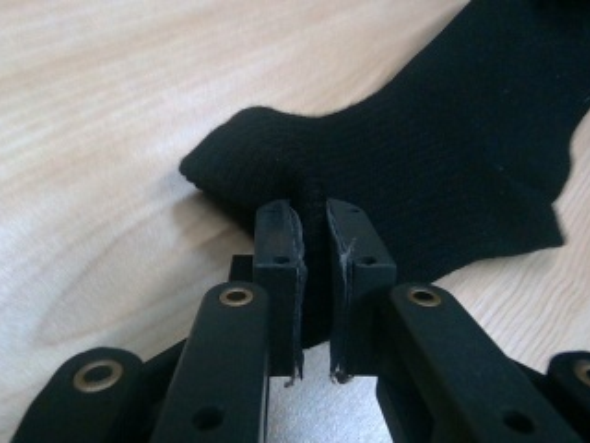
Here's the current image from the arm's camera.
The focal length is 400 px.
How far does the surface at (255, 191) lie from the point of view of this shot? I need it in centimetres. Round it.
10
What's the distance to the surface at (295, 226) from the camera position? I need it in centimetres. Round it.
9
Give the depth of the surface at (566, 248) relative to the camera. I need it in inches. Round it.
6
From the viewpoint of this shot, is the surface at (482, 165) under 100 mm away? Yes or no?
no
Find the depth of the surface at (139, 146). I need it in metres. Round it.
0.12
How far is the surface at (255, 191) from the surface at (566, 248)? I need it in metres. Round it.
0.13
